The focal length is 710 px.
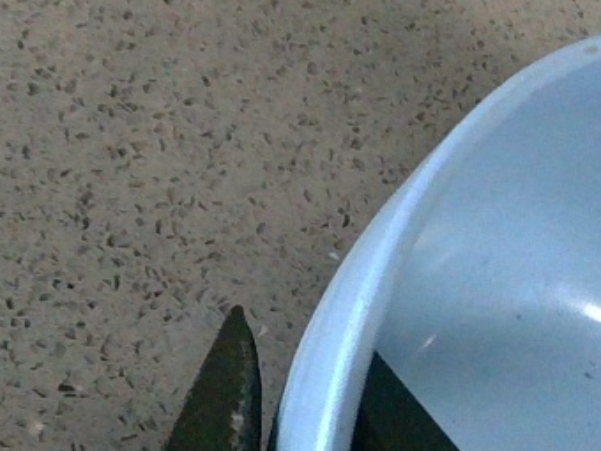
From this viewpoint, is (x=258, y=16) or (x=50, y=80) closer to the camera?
(x=50, y=80)

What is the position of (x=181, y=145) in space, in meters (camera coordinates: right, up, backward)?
(-0.027, 0.018, -0.155)

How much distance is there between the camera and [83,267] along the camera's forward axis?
14.1 centimetres

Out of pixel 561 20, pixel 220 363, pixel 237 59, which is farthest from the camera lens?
pixel 561 20

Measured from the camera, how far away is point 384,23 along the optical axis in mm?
183

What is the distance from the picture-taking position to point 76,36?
0.507ft

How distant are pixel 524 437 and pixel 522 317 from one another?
0.071 feet

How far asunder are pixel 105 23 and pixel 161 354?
0.251ft

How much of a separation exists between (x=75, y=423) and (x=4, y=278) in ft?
0.104

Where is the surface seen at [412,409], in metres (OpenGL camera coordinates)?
(0.012, -0.020, -0.078)

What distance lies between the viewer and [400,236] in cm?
7.7

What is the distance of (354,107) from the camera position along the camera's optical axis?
0.173 meters

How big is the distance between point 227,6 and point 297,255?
64 mm

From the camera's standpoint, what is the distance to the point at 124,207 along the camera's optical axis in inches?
5.81

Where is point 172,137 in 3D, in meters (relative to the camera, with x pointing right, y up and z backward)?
(-0.029, 0.020, -0.155)

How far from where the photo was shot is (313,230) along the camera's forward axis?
0.526 ft

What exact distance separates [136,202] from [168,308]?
0.024 m

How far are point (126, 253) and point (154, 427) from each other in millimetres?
35

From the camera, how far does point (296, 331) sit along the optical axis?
0.153m

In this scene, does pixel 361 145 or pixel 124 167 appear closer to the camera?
pixel 124 167

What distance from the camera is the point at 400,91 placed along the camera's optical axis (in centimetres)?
17.9

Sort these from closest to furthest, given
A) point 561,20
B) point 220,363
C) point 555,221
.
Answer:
point 220,363, point 555,221, point 561,20
